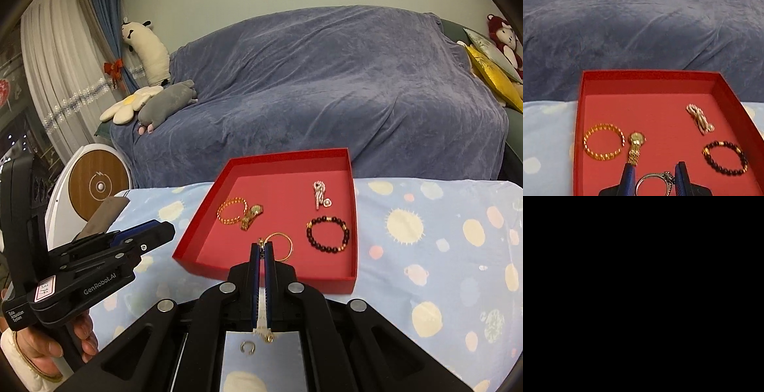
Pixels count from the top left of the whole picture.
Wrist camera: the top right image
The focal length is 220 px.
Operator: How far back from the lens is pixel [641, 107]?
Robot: About 35.6 cm from the camera.
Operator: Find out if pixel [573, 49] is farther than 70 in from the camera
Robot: Nope.
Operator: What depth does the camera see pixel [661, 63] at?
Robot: 76.6 cm or so.
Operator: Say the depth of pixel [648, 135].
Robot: That's 31.5 cm.
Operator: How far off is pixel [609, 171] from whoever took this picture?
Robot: Roughly 26.1 cm.
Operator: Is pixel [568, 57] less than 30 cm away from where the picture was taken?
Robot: Nope.
